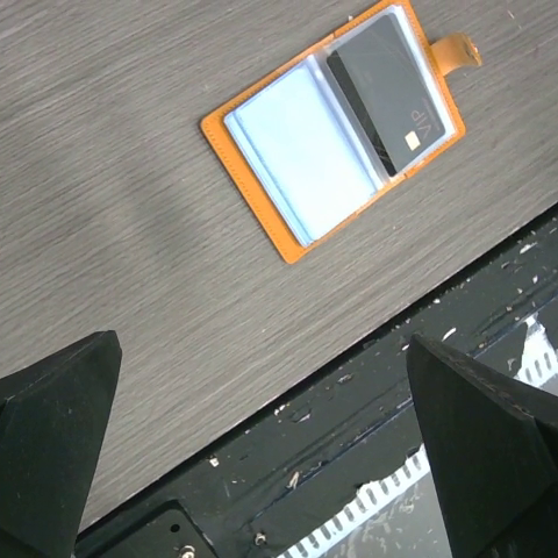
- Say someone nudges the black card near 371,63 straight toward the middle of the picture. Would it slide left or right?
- left
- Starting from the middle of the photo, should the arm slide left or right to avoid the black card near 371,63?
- left
